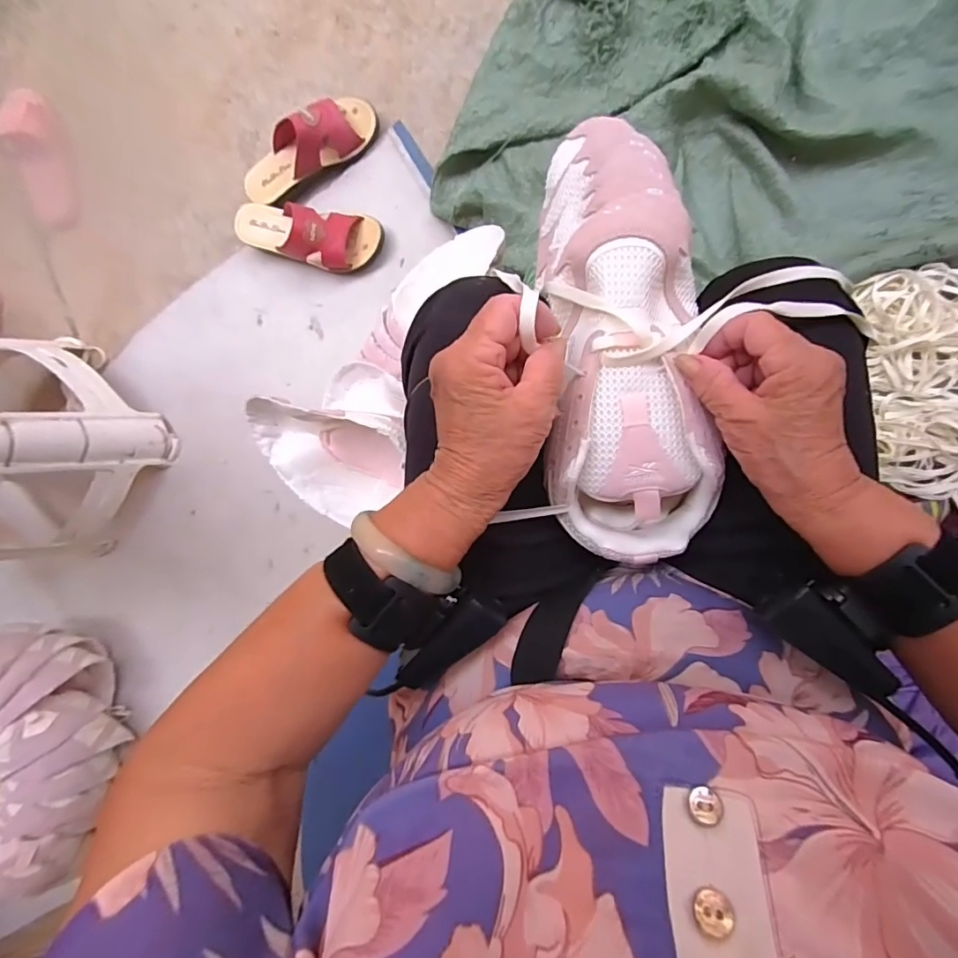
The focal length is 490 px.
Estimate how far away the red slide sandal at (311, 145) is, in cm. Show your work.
Opposite edges: (244, 184), (374, 108)
True span across the view ≈ 22.7 cm
Span in the image = √((374 - 244)² + (184 - 108)²) = 151 px
Depth = focal length × true span / span in the image = 490 × 22.7 / 151 = 73.7 cm
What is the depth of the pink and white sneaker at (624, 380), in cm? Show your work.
Opposite edges: (618, 119), (638, 562)
True span across the view ≈ 29.8 cm
Span in the image = √((638 - 618)² + (562 - 119)²) = 443 px
Depth = focal length × true span / span in the image = 490 × 29.8 / 443 = 33.0 cm
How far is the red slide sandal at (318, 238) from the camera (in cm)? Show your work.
Opposite edges: (234, 221), (380, 248)
True span across the view ≈ 22.5 cm
Span in the image = √((380 - 234)² + (248 - 221)²) = 148 px
Depth = focal length × true span / span in the image = 490 × 22.5 / 148 = 74.5 cm
